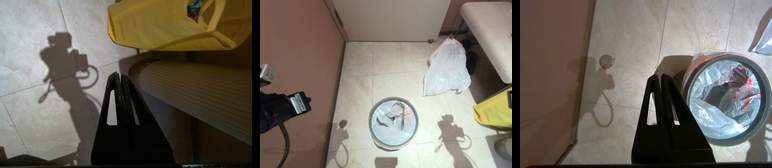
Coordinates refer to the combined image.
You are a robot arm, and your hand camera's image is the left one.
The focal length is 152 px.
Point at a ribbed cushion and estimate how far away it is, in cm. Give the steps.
Pixel: (192, 93)
Edge pixels: (191, 115), (216, 65)
Size in the image = √((216 − 191)² + (115 − 65)²) = 56 px
Physical size ≈ 14.8 cm
Distance from the camera = focal length × physical size ÷ size in the image = 152 × 14.8 ÷ 56 = 40.2 cm
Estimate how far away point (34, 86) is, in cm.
57.9
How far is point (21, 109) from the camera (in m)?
0.58
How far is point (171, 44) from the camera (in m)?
0.44
